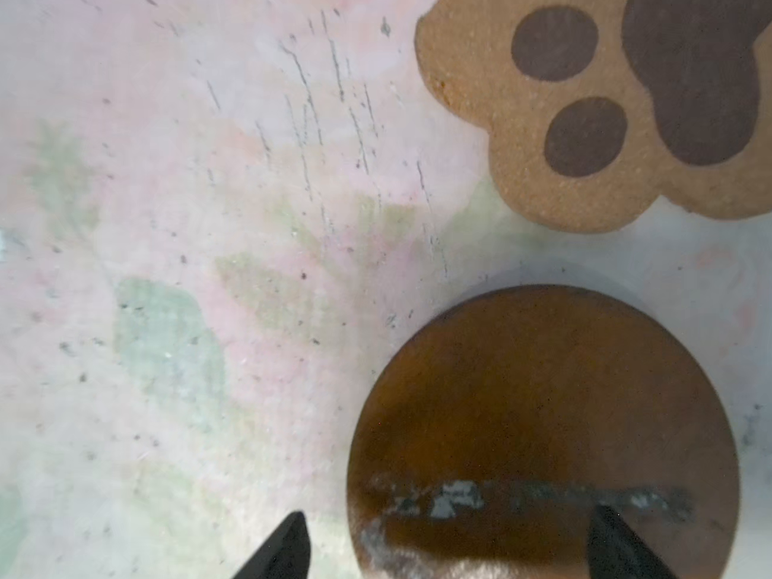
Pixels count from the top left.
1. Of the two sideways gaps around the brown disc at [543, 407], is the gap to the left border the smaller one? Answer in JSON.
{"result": "no"}
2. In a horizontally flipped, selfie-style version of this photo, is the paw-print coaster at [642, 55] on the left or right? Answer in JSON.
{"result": "left"}
